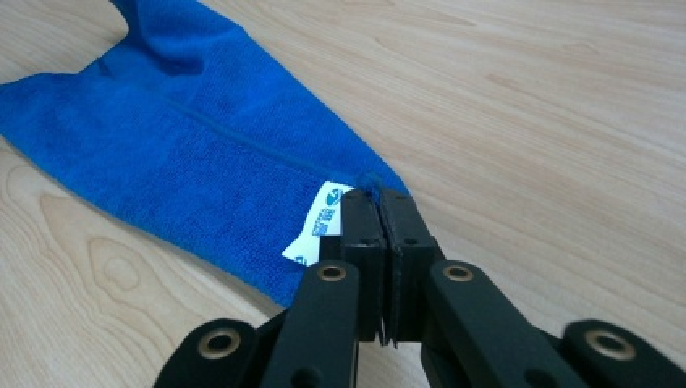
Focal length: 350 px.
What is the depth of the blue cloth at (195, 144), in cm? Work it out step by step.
Real span ≈ 14.2 cm
Edge pixels: (126, 220), (274, 60)
Span in the image = √((274 − 126)² + (220 − 60)²) = 218 px
Distance from the camera = focal length × real span ÷ span in the image = 350 × 14.2 ÷ 218 = 22.8 cm
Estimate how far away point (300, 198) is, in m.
0.179
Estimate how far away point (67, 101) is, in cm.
25.5
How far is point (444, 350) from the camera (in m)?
0.065
